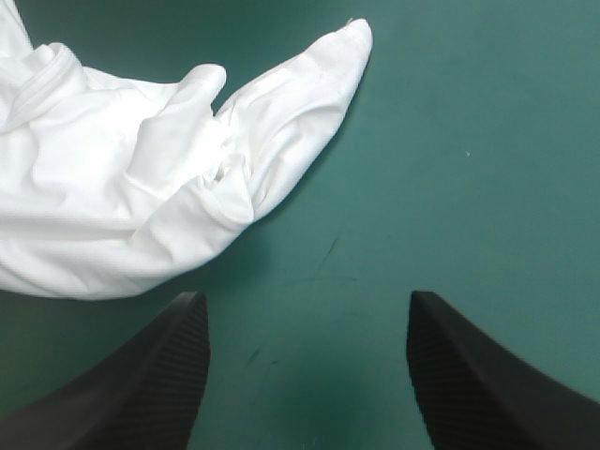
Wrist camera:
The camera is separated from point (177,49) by 37.0 cm.
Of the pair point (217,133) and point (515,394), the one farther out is point (217,133).
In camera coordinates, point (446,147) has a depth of 33.0 cm.
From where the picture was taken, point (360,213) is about 31.6 cm away.
